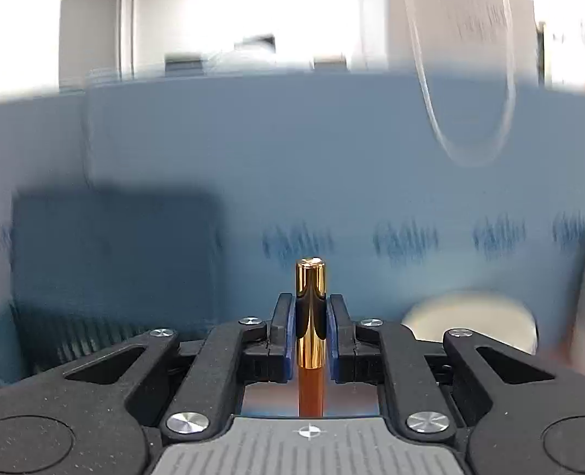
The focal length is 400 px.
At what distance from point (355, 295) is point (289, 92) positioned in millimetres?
169

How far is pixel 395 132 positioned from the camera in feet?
0.951

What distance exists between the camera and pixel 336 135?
291 millimetres

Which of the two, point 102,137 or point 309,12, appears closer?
point 102,137

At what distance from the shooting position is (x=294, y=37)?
11.234 feet

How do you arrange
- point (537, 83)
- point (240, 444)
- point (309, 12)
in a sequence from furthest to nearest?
point (309, 12)
point (537, 83)
point (240, 444)

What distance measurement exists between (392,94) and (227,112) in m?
0.122

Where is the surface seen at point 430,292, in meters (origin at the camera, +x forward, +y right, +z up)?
(0.332, 0.116, -0.048)

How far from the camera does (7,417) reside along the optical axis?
0.051 m

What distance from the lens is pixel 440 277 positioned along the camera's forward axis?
328 millimetres

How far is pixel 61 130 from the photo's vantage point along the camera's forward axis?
0.308m

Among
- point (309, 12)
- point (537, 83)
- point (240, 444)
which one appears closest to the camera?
point (240, 444)

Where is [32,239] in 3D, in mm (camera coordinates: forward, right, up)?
(304, -226, -5)

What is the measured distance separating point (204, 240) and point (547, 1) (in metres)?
4.408

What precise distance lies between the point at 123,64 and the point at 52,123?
3908mm

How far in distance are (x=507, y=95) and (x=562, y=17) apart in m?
4.264

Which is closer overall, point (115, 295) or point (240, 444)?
point (240, 444)

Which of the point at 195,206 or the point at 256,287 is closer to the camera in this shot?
the point at 195,206

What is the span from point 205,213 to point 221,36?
3.755m

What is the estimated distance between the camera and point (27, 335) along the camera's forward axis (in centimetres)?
31.6

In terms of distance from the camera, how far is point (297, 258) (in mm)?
320

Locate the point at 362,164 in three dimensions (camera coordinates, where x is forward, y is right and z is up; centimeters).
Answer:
(29.7, 5.2, 5.4)

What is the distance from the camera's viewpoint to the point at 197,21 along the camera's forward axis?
3465 millimetres
